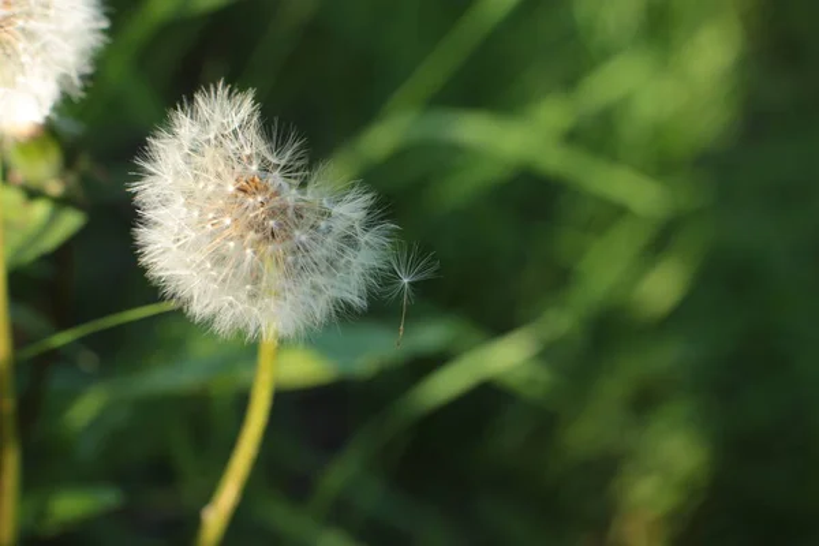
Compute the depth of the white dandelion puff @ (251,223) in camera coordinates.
216 millimetres.
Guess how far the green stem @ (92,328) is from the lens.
254 millimetres.
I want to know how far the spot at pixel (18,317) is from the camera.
307 millimetres.
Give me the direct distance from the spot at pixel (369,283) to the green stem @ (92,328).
58 millimetres.
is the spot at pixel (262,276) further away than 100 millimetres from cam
Yes.
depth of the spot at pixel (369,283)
223 millimetres.
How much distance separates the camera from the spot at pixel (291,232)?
217 millimetres.
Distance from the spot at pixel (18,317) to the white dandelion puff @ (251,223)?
109 millimetres.
